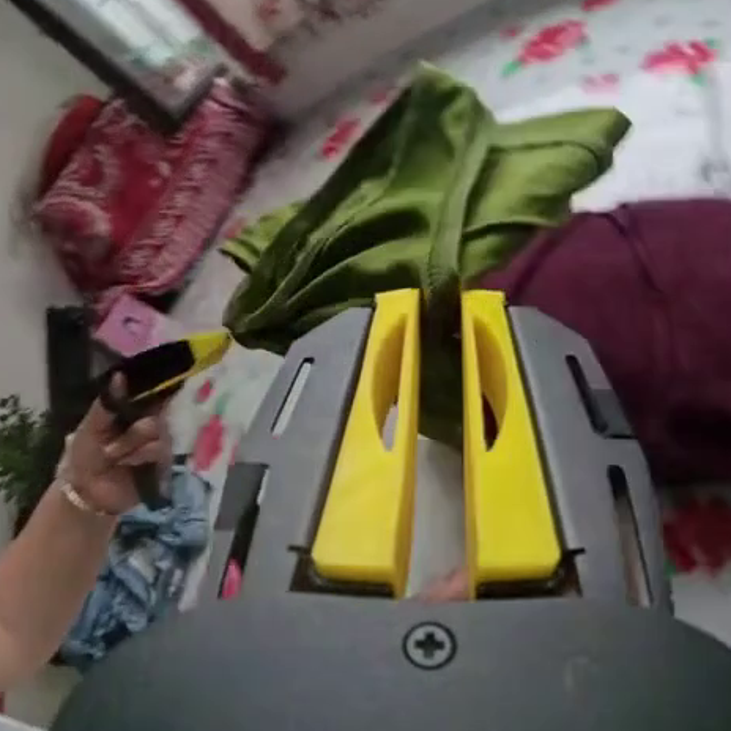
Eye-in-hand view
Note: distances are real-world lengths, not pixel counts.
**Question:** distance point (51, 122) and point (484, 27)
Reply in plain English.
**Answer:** The distance is about 180 cm.

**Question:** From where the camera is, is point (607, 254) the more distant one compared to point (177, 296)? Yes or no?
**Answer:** No.

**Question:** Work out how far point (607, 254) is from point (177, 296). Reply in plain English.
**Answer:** It's about 157 cm.

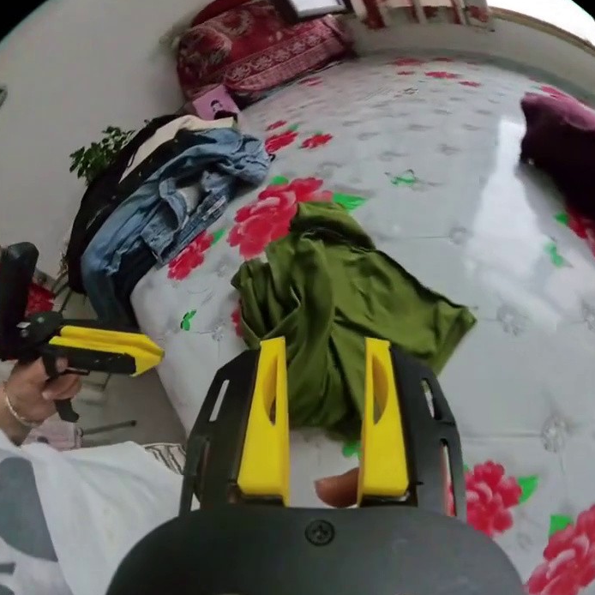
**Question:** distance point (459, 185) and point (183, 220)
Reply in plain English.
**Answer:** The distance is about 52 cm.

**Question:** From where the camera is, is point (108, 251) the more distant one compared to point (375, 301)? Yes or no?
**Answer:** Yes.

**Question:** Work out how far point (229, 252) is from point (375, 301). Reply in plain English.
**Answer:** It's about 27 cm.

